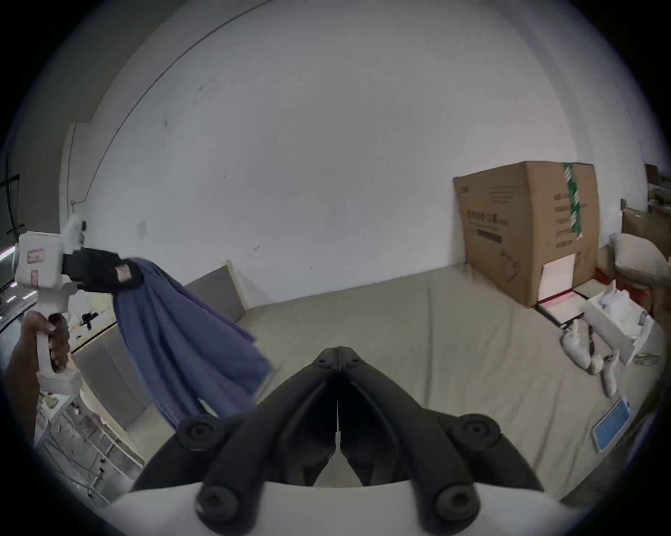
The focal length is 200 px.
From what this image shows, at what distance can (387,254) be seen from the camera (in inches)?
43.98

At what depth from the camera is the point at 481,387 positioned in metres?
0.327

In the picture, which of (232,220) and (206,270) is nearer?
(232,220)

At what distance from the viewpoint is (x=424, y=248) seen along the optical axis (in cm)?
107.5

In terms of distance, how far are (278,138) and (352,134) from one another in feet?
1.445

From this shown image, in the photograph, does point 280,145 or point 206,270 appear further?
point 206,270

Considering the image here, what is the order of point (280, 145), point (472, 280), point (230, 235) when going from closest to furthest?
1. point (472, 280)
2. point (280, 145)
3. point (230, 235)

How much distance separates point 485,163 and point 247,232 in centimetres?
156.0

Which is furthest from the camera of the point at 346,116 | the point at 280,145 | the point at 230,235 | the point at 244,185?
the point at 230,235

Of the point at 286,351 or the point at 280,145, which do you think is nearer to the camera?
the point at 286,351

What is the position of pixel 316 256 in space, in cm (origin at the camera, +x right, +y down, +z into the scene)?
(-11.2, -7.0, 118.6)

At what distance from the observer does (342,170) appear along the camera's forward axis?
101.1 cm

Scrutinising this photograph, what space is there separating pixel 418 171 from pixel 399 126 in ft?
0.929

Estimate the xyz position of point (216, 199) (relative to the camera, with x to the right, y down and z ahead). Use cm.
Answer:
(-82.6, -47.7, 117.0)

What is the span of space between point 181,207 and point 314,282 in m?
1.247

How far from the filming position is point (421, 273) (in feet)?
3.598

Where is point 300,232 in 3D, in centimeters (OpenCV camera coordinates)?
(-20.8, -21.5, 115.6)

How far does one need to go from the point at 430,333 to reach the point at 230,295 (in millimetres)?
1204

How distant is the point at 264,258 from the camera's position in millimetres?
1243

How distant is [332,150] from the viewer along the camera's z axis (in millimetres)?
981

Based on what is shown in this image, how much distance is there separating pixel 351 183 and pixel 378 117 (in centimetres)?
43.0

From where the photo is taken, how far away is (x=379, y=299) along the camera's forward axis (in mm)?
934

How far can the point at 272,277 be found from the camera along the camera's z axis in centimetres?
127.7
